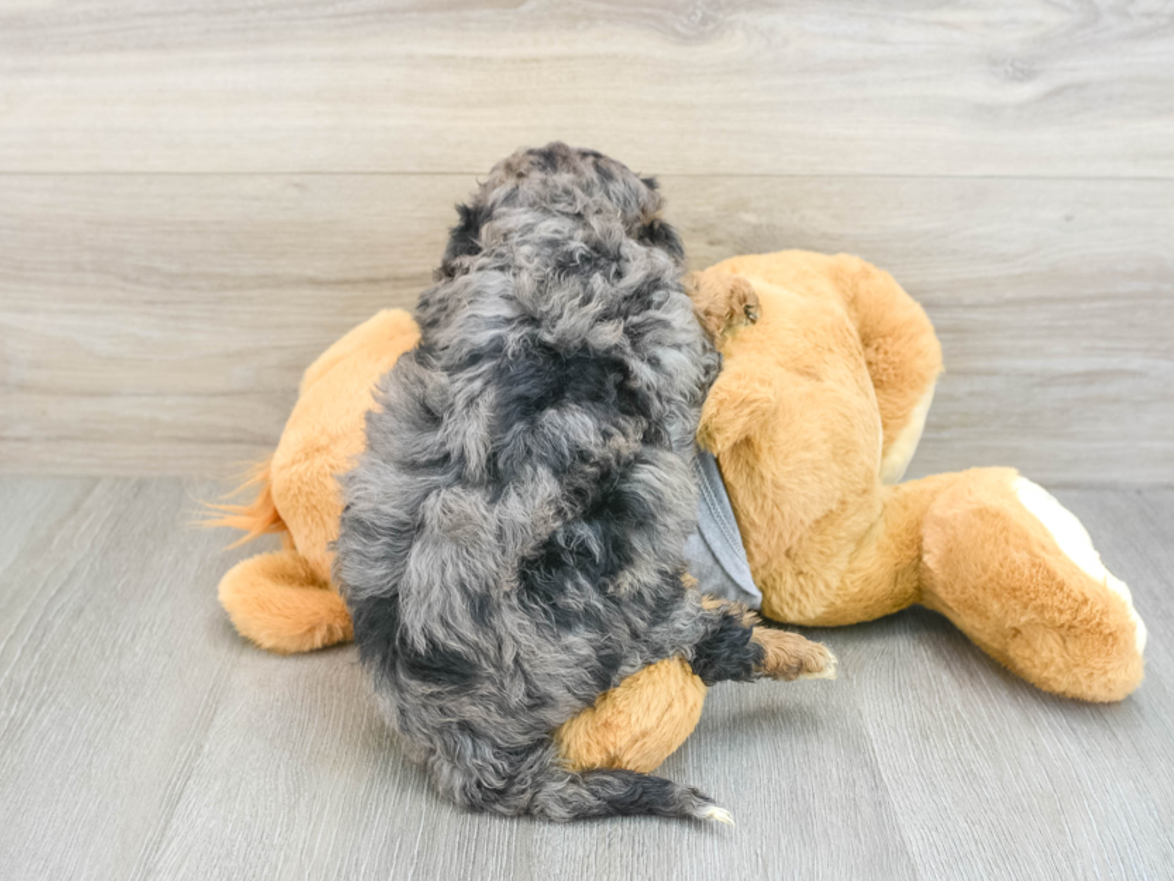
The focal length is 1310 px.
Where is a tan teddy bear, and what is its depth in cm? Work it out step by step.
Location: (781, 491)
Endpoints: (252, 484), (1084, 533)
Size in the image = sqrt((1084 - 252)^2 + (533 - 484)^2) = 833 px
Real size: about 36.0 cm
Distance from the camera = focal length * real size / size in the image = 1310 * 36.0 / 833 = 56.6 cm
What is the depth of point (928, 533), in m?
0.58
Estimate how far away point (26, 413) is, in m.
0.74
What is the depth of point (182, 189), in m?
0.67
